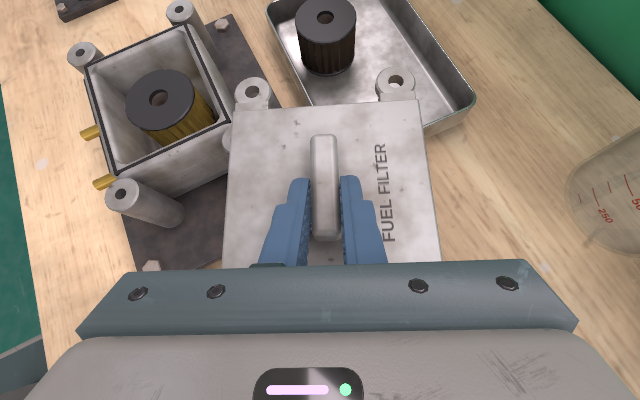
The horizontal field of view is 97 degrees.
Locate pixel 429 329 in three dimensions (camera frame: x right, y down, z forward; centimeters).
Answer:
(2.3, 2.8, 6.1)

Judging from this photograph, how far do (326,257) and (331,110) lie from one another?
97 millimetres

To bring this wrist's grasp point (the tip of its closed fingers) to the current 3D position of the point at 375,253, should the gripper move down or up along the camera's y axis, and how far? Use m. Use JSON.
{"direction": "down", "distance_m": 0.023}

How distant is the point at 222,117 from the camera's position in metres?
0.23

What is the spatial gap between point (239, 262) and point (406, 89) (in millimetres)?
155

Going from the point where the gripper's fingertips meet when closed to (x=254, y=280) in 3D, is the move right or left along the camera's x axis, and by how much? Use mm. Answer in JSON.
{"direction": "left", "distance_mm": 21}

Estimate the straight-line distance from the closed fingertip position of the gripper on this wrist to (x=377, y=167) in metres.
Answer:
0.04

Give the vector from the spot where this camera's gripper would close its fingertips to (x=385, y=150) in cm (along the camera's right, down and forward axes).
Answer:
(3.8, -2.7, 1.5)

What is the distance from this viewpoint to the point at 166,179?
0.25m

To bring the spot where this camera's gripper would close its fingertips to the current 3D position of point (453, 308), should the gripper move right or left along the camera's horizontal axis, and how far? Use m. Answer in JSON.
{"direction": "right", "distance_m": 0.026}

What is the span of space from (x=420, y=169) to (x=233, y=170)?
0.12 m

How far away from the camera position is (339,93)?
0.32 metres

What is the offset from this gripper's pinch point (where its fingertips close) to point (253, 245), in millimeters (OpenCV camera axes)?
(-43, 32, 5)

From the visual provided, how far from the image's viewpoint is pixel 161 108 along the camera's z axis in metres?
0.25

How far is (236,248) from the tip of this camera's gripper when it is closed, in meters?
0.06

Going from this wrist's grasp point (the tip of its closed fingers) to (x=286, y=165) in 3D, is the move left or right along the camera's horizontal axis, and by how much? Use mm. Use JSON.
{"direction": "left", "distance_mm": 25}

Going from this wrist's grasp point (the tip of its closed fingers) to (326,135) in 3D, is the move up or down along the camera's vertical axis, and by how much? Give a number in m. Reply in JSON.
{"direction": "up", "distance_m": 0.032}

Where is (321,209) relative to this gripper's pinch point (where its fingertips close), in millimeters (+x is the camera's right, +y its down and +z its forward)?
(-3, 10, -15)

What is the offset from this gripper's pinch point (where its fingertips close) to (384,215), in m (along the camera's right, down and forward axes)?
(0.035, 0.014, 0.004)

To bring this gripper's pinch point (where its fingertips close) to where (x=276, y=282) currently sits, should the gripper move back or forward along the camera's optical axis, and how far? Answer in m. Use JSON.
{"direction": "back", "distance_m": 0.091}
